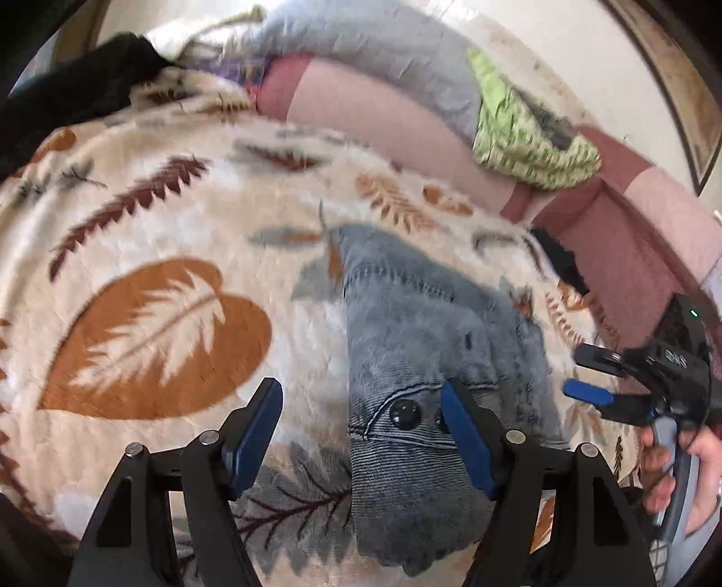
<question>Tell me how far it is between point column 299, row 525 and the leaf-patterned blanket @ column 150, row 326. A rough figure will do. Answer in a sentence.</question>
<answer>Measured in 3D, the distance from point column 299, row 525 to the leaf-patterned blanket @ column 150, row 326 is 0.13 m.</answer>
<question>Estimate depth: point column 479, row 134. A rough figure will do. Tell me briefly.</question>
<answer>The depth of point column 479, row 134 is 0.49 m.</answer>
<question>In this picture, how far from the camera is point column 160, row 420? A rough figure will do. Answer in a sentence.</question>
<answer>Seen from the camera, point column 160, row 420 lies at a depth of 0.10 m.</answer>
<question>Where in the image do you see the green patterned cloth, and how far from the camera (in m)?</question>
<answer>column 527, row 140, 0.44 m</answer>
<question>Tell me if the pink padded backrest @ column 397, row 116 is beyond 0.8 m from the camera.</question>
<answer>no</answer>
